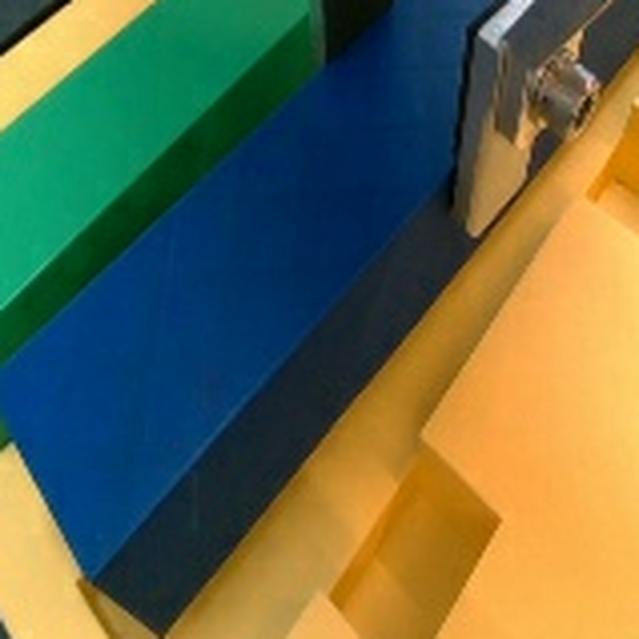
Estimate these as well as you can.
<question>Depth to the green bar @ (114, 178), please. Measure in meters. Just the number.</question>
<answer>0.150</answer>
<question>Depth to the point at (604, 552), please. Measure in meters. Just the number.</question>
<answer>0.129</answer>
<question>How far into the scene is the point at (536, 516), counting from the camera, in meters? Just the number.</question>
<answer>0.134</answer>
<question>Determine the distance from the point at (592, 154) to the green bar @ (114, 178). Measure in meters. Just the number.</question>
<answer>0.135</answer>
<question>Guess how far the point at (399, 14) is from the lens. Measure in meters. Just the number.</question>
<answer>0.146</answer>
<question>How far away from the viewer does the point at (122, 182) sit, in meters? Just the number.</question>
<answer>0.149</answer>
<question>For this image, is the camera closer to the point at (142, 90) or not, when compared with the point at (327, 331)?</question>
<answer>no</answer>
<question>Tell me the distance from the viewpoint to the point at (592, 154). Measure in meters. Just the number.</question>
<answer>0.182</answer>
